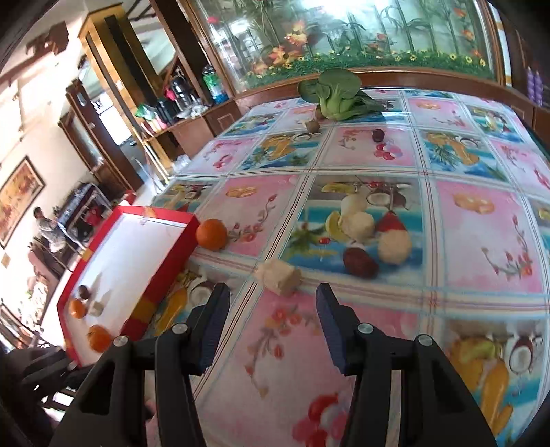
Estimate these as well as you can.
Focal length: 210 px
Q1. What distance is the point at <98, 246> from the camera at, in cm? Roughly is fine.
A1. 31 cm or so.

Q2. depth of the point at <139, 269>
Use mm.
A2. 241 mm or so.

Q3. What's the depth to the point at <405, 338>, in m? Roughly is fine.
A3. 0.11 m.

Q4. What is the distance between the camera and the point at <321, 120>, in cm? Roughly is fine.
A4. It's 37 cm away.

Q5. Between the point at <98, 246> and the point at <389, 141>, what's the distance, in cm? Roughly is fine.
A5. I get 54 cm.

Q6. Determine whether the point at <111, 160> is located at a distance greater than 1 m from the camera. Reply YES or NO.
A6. YES

